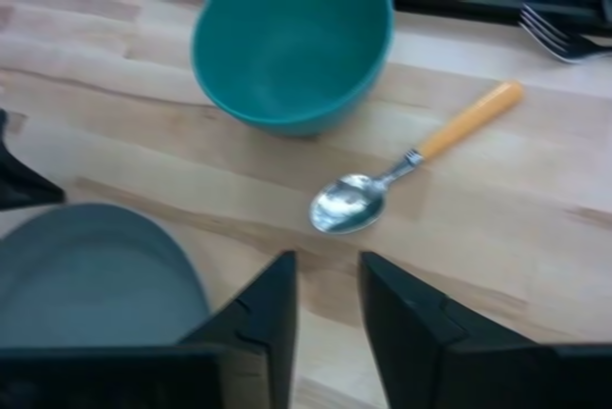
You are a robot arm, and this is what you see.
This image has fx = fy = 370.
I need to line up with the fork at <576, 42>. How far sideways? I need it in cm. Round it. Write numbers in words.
right twenty centimetres
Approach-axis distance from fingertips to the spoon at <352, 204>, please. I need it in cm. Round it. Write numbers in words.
sixteen centimetres
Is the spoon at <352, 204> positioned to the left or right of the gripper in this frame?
right
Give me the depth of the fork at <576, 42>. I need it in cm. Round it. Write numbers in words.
twenty-nine centimetres
